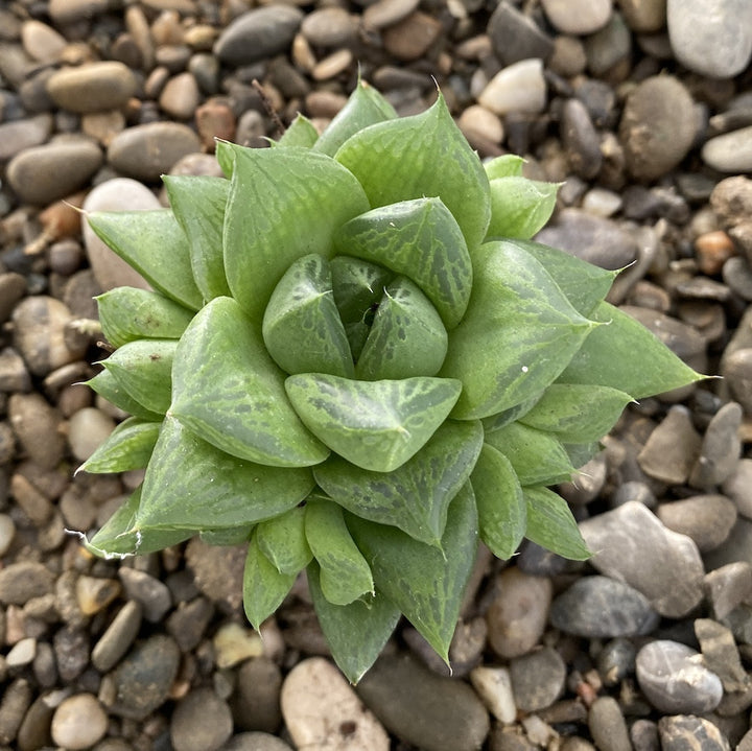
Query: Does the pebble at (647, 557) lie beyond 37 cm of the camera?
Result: no
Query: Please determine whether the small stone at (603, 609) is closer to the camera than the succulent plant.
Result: no
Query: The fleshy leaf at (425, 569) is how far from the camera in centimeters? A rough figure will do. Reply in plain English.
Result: 14 cm or so.
